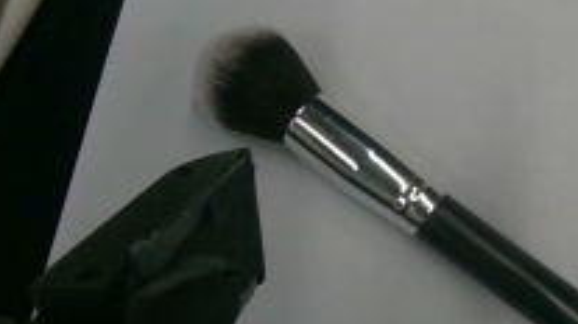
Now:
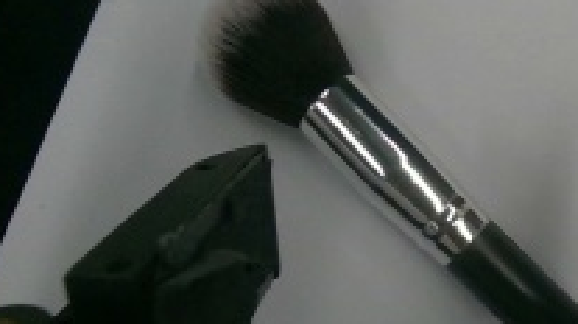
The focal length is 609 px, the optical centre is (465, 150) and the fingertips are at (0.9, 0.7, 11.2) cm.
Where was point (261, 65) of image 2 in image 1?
[247, 93]
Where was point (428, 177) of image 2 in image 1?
[392, 164]
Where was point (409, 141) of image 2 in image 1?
[373, 139]
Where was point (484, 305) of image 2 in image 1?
[451, 262]
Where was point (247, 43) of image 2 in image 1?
[235, 77]
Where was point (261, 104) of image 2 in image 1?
[249, 126]
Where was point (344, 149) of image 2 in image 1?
[322, 152]
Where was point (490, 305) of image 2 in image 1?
[456, 262]
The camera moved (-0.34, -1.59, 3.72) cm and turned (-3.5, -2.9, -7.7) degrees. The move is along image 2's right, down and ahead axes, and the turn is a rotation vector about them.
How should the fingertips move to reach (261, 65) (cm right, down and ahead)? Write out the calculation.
In image 1: (247, 93)
Lens distortion: small
Corrected for the turn = (247, 93) rotated by (3.5, 2.9, 7.7) degrees = (291, 30)
Shift in y = 30 - 65 = -35 px
Pixels from centre = 30 - 150 = -120 px
Depth = (focal length * move down - pixels from centre * move ahead) / shift = (609 * (-1.59) - (-120) * 3.72) / (-35) = (-968.31 - (-446.4)) / (-35) = -521.91 / (-35) = 14.9 cm
Right of the camera = (x - centre x) * depth / focal length = (261 - 465) * 14.9 / 609 = -5.0 cm
Down from the camera = (y - centre y) * depth / focal length = (65 - 150) * 14.9 / 609 = -2.1 cm
Offset = (right, down, depth) - fingertips = (-5.0, -2.1, 14.9) - (0.9, 0.7, 11.2) = (-5.9, -2.8, 3.7) cm
Would the fingertips close on that exact spot? no
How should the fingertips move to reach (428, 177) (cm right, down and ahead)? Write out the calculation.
In image 1: (392, 164)
Lens distortion: small
Corrected for the turn = (392, 164) rotated by (3.5, 2.9, 7.7) degrees = (424, 119)
Shift in y = 119 - 177 = -58 px
Pixels from centre = 119 - 150 = -31 px
Depth = (focal length * move down - pixels from centre * move ahead) / shift = (609 * (-1.59) - (-31) * 3.72) / (-58) = (-968.31 - (-115.32)) / (-58) = -852.99 / (-58) = 14.7 cm
Right of the camera = (x - centre x) * depth / focal length = (428 - 465) * 14.7 / 609 = -0.9 cm
Down from the camera = (y - centre y) * depth / focal length = (177 - 150) * 14.7 / 609 = 0.7 cm
Offset = (right, down, depth) - fingertips = (-0.9, 0.7, 14.7) - (0.9, 0.7, 11.2) = (-1.8, 0.0, 3.5) cm
Would the fingertips close on that exact spot? no
